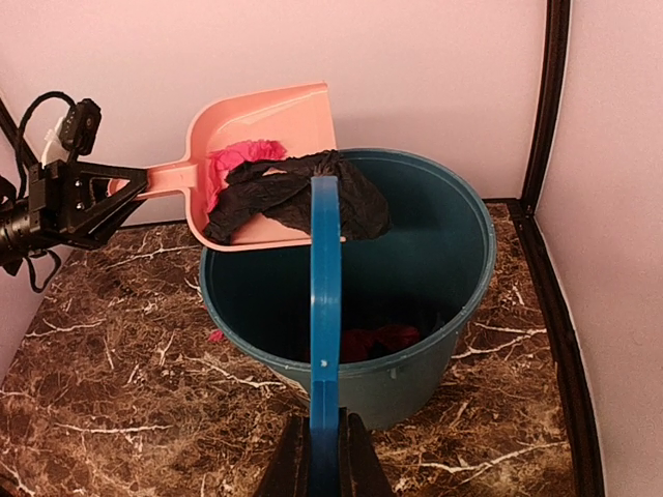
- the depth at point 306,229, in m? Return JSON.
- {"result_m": 0.277}
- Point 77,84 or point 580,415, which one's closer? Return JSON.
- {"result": "point 580,415"}
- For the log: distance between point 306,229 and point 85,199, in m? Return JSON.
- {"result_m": 0.194}
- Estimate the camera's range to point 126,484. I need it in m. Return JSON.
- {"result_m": 0.399}
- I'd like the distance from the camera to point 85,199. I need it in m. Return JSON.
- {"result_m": 0.258}
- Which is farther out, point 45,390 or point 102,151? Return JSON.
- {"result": "point 102,151"}
